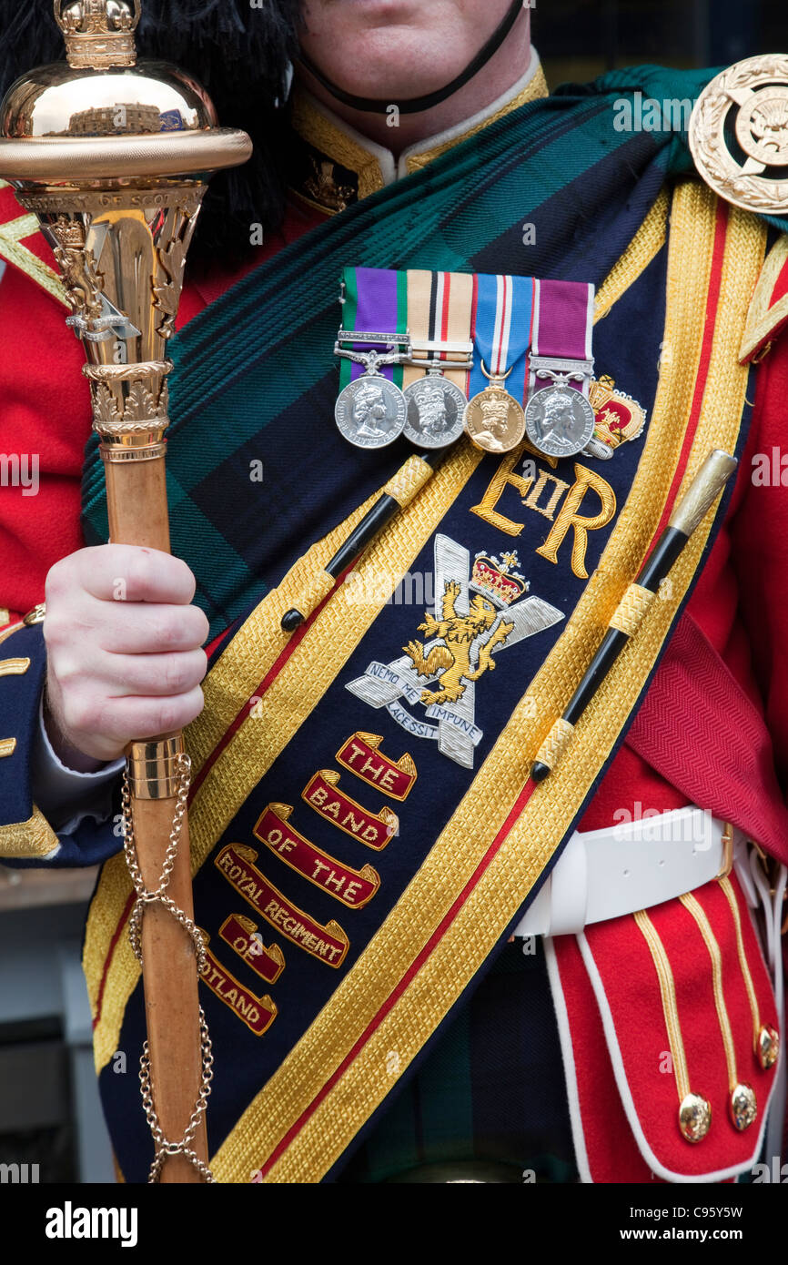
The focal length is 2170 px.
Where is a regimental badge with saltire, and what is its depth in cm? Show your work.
Location: (457, 648)
Edge pixels: (409, 732), (512, 554)
Apparent span = √((512 − 409)² + (732 − 554)²) = 206 px
Real span ≈ 9.1 cm
Depth = focal length × real span / apparent span = 2170 × 9.1 / 206 = 95.9 cm
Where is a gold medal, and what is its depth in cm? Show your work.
Location: (495, 417)
Edge pixels: (482, 360), (497, 451)
Apparent span = √((497 − 482)² + (451 − 360)²) = 92 px
Real span ≈ 4.1 cm
Depth = focal length × real span / apparent span = 2170 × 4.1 / 92 = 96.7 cm
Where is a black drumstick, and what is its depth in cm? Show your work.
Location: (638, 600)
Edge pixels: (534, 779), (726, 453)
Apparent span = √((726 − 534)² + (779 − 453)²) = 378 px
Real span ≈ 16.9 cm
Depth = focal length × real span / apparent span = 2170 × 16.9 / 378 = 97.0 cm
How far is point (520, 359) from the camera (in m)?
0.982
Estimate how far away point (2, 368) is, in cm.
100.5
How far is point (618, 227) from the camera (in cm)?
100.3
